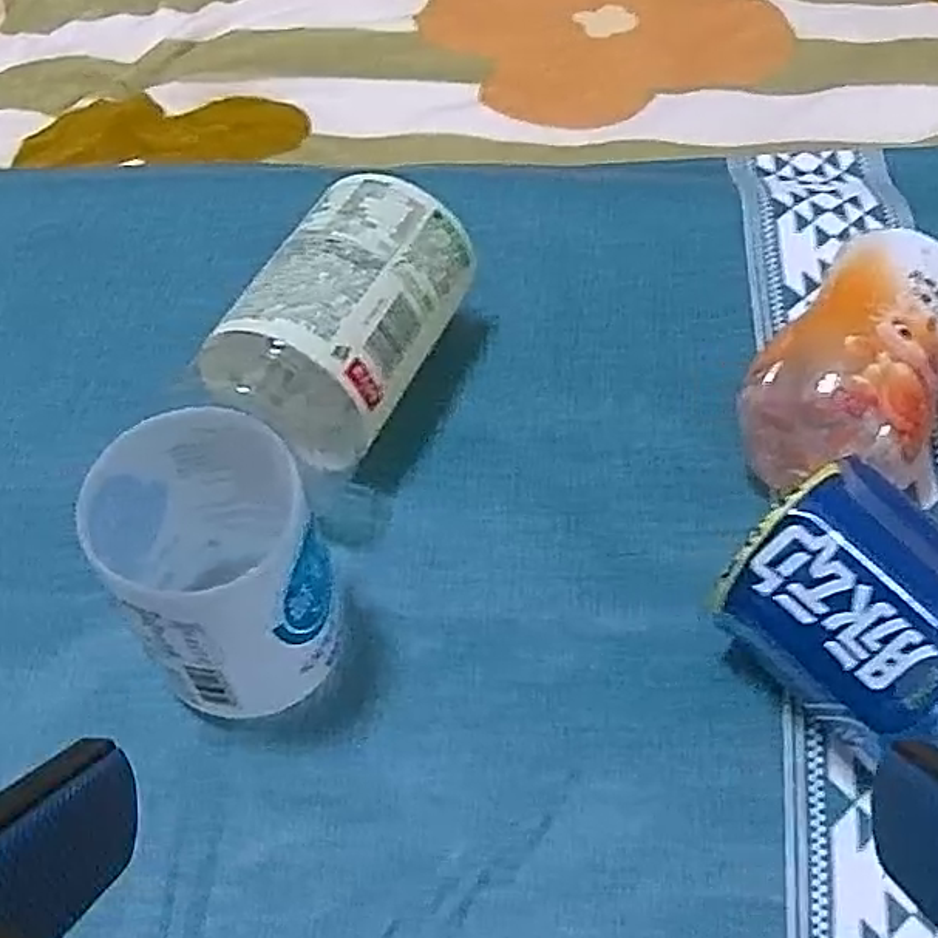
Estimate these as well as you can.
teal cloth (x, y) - (x=557, y=765)
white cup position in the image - (x=217, y=580)
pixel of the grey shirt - No grey shirt in view
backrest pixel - Can't see any backrest
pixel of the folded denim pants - Folded denim pants not visible
